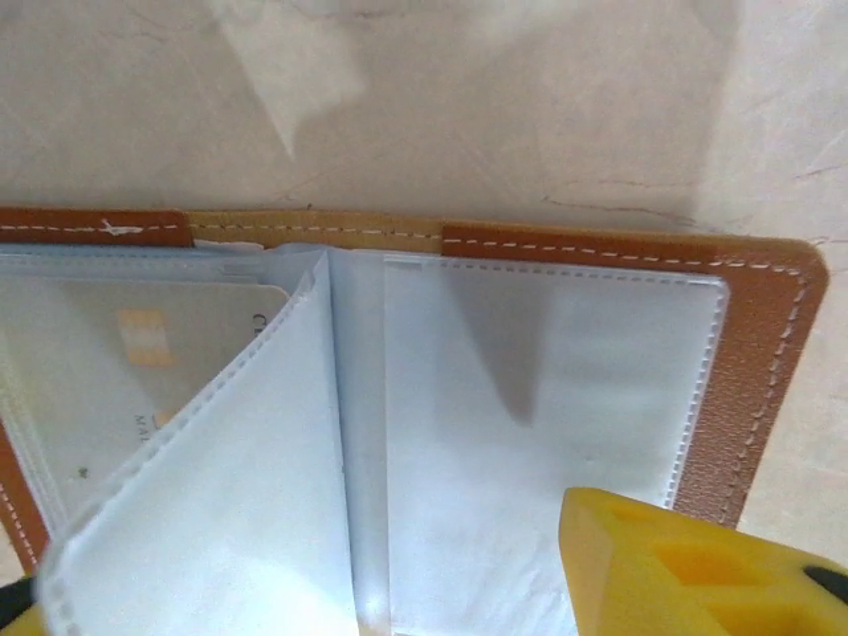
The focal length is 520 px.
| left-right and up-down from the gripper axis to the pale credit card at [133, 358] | left 0.057 meters, up 0.021 meters |
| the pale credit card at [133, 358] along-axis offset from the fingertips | 0.019 meters |
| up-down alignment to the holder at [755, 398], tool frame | up 0.014 meters |
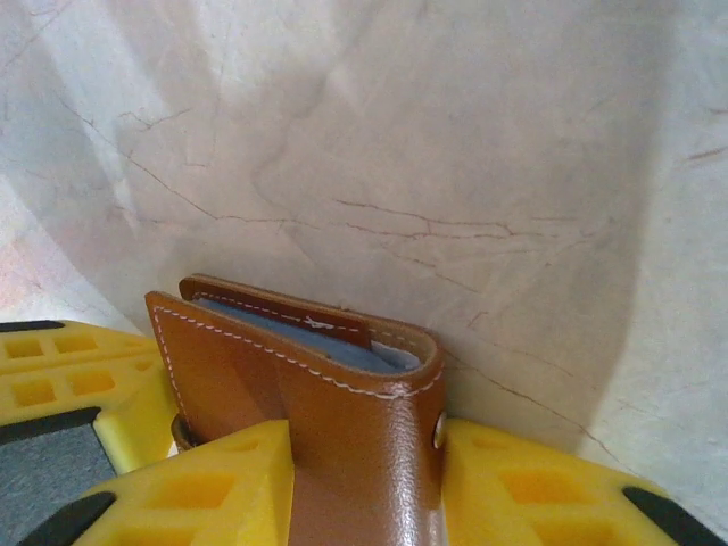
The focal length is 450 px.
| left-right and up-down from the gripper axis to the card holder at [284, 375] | left 0.015 meters, up 0.019 meters |
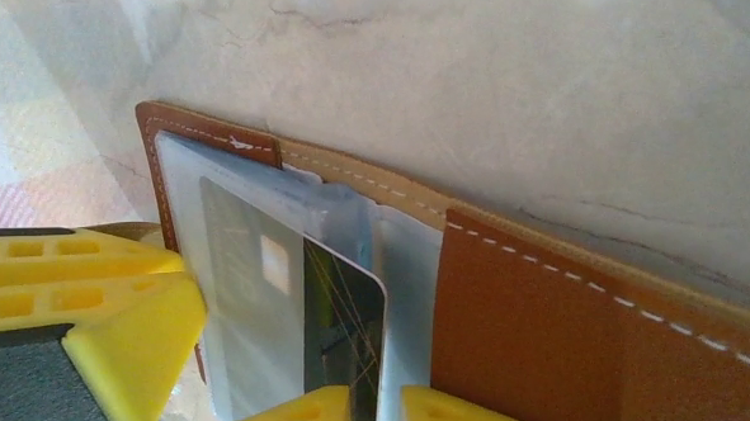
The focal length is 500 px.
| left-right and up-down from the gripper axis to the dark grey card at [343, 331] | left 0.006 meters, up 0.013 meters |
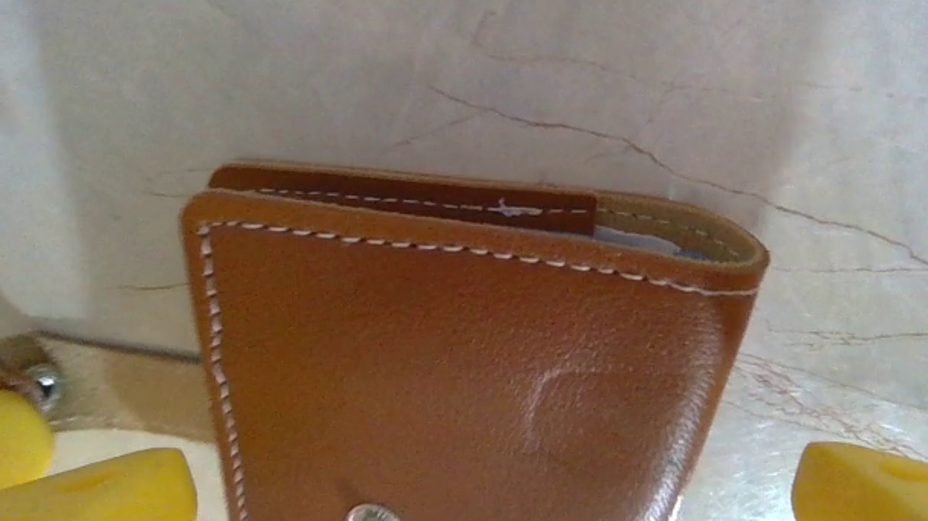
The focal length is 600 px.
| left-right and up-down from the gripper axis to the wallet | left 0.004 meters, up 0.023 meters |
